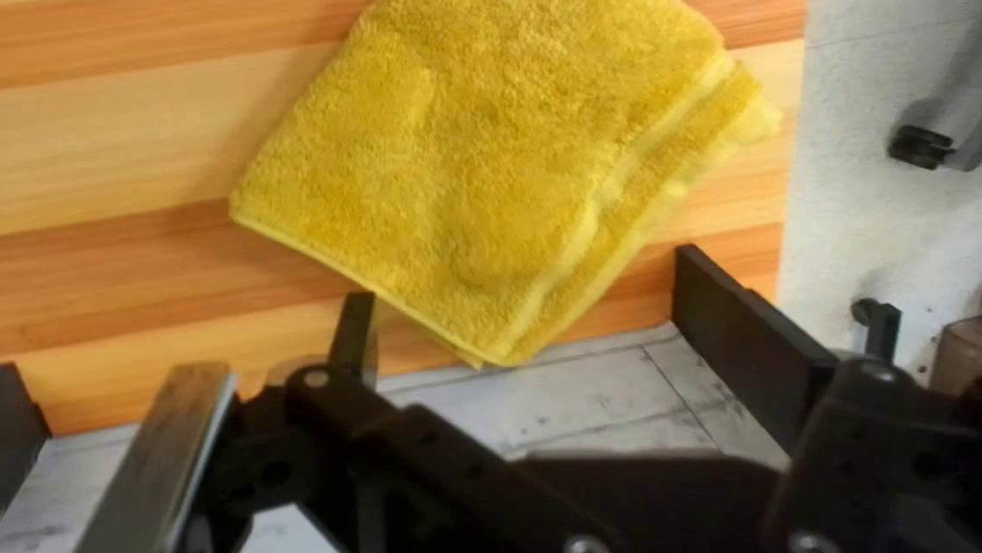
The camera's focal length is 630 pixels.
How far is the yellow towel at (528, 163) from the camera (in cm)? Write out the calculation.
Actual size: about 15.5 cm
Endpoints: (355, 28), (638, 248)
Size in pixels = sqrt((638 - 355)^2 + (248 - 28)^2) = 358 px
Distance from the camera = focal length * actual size / size in pixels = 630 * 15.5 / 358 = 27.3 cm
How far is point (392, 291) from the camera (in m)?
0.289
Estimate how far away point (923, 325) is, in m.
1.106
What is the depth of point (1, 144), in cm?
25.8
